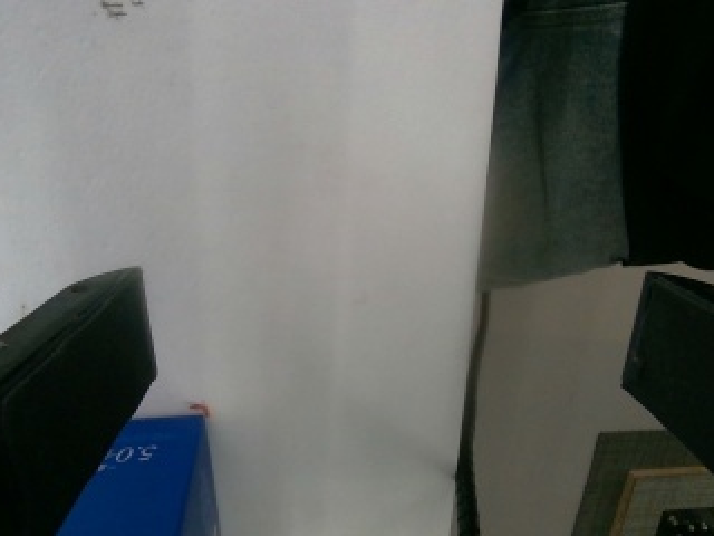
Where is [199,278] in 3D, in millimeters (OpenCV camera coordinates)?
(-75, 5, 227)

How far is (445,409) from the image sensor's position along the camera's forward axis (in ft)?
0.903

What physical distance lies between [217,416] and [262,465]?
0.040 meters

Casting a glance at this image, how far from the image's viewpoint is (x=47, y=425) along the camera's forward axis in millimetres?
61

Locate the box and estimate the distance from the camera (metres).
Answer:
(157, 474), 0.211 metres

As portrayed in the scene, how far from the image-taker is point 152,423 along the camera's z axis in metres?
0.241

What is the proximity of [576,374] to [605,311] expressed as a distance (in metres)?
0.152

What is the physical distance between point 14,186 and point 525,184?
1.159 ft

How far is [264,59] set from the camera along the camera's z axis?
0.665ft

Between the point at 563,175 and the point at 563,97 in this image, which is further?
the point at 563,175

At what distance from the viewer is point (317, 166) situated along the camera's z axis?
22.1 cm

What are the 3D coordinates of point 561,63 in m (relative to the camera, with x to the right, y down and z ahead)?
(0.147, -0.147, 0.353)

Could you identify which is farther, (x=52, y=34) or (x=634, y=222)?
(x=634, y=222)

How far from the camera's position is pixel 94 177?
0.675 ft

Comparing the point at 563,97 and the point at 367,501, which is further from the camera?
the point at 563,97

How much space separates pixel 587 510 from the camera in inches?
47.79

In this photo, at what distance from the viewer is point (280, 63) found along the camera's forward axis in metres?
0.204

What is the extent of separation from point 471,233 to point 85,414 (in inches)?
8.02
